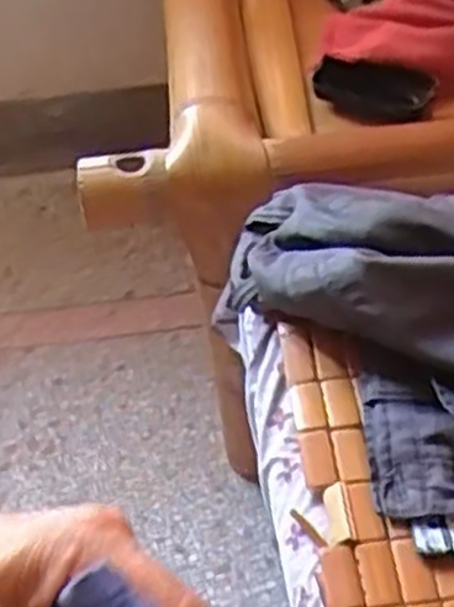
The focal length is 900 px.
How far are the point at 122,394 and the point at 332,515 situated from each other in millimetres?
697

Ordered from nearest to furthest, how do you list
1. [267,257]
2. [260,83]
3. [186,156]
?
[267,257] < [186,156] < [260,83]

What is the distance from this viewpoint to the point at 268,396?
62.3cm

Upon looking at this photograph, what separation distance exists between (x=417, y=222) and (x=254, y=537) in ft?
1.823

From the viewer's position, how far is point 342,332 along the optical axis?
595 mm

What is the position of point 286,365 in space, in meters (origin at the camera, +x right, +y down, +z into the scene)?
(0.042, 0.043, 0.622)

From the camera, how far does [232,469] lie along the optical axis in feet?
3.596

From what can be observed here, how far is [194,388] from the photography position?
3.914 ft

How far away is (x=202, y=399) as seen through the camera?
3.873 ft

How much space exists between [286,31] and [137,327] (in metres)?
0.489

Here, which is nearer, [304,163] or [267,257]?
[267,257]

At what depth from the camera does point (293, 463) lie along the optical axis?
572mm

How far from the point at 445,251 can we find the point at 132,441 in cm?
67.4

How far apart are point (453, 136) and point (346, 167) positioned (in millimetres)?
102

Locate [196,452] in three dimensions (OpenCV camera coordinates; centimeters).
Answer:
(-3.8, 18.7, 112.4)

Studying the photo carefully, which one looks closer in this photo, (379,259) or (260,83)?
(379,259)

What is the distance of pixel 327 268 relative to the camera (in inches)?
22.97

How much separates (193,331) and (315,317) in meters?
0.680

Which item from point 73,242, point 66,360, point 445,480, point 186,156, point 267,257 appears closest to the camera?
point 445,480

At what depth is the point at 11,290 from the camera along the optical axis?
1.371 metres

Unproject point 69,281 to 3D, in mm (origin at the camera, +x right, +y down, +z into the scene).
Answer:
(-233, -30, 1365)

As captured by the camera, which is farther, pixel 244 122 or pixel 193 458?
pixel 193 458

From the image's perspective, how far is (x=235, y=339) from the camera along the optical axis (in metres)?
0.762
